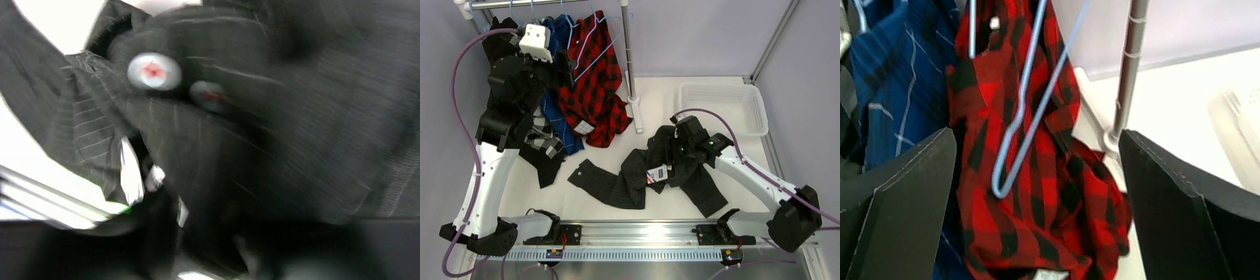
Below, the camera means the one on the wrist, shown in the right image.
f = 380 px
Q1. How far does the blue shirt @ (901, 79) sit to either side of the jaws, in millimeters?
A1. 131 mm to the left

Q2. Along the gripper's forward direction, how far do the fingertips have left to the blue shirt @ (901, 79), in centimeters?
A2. 15.5 cm

